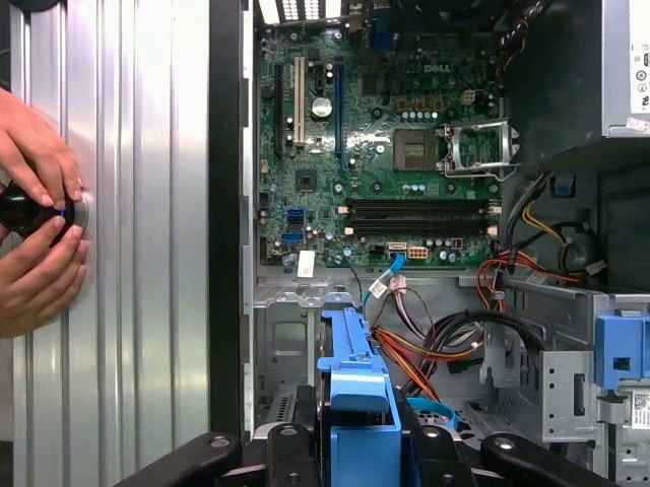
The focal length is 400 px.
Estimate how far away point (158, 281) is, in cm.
42.7
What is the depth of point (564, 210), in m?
0.413
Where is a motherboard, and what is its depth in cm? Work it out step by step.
Position in the image: (358, 107)
Endpoints: (379, 39), (379, 265)
Size in the image = 265 − 39 = 226 px
Real size ≈ 22.6 cm
Depth = focal length × real size ÷ size in the image = 400 × 22.6 ÷ 226 = 40.0 cm
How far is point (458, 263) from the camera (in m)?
0.405
